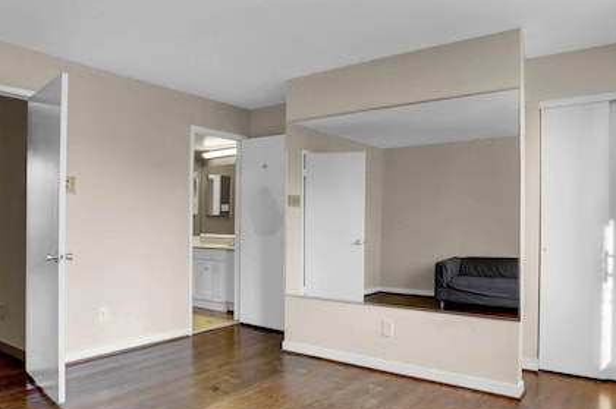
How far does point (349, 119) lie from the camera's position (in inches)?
157

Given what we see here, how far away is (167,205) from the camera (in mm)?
4565

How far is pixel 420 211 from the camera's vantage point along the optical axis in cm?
385

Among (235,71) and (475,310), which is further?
(235,71)

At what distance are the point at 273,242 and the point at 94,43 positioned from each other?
2449 millimetres

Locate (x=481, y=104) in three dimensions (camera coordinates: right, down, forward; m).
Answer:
(1.23, -0.70, 3.38)

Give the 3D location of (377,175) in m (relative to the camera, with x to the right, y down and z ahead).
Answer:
(0.59, -0.25, 4.04)

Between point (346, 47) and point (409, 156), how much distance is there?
39.3 inches

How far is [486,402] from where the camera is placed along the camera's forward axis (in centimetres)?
297

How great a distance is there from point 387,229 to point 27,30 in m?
3.03

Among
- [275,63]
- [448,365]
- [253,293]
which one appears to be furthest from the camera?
[253,293]

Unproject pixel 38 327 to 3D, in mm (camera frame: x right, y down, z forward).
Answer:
(-1867, 857, 3209)

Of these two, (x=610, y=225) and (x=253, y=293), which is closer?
(x=610, y=225)

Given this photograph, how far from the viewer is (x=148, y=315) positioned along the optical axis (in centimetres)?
434

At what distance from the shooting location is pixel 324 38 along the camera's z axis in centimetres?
340

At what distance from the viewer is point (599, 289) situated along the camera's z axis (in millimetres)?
3417

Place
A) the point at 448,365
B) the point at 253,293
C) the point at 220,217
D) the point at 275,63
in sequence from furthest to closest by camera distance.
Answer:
1. the point at 220,217
2. the point at 253,293
3. the point at 275,63
4. the point at 448,365

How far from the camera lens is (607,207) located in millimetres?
3432

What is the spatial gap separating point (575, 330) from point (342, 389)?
181 cm

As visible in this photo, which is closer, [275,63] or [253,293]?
[275,63]

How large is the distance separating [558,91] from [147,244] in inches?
145

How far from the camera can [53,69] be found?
3.72 m

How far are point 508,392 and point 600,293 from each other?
1.06m
